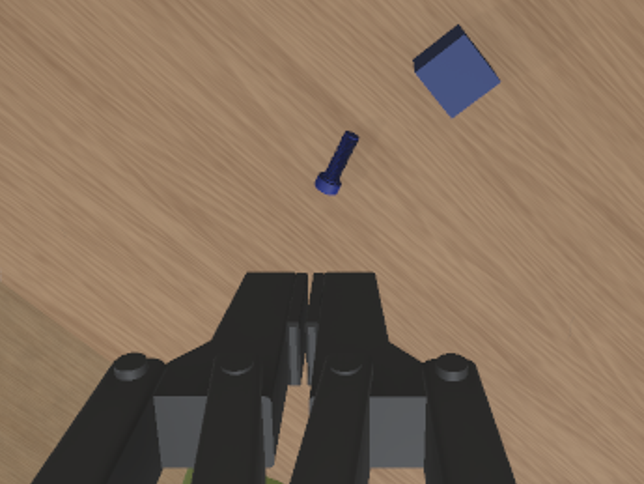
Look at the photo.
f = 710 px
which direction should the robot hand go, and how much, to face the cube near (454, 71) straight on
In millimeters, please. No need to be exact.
For the TCP to aim directly at the cube near (454, 71), the required in-plane correction is 47 millimetres to the right and 6 millimetres up.
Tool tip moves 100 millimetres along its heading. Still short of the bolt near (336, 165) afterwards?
yes
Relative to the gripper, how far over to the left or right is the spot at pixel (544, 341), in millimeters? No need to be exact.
To line the gripper up with the spot at pixel (544, 341), it needs to move 104 millimetres to the right.
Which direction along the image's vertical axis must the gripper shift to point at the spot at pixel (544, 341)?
The gripper, to aim squarely at the spot at pixel (544, 341), must move in the image down.
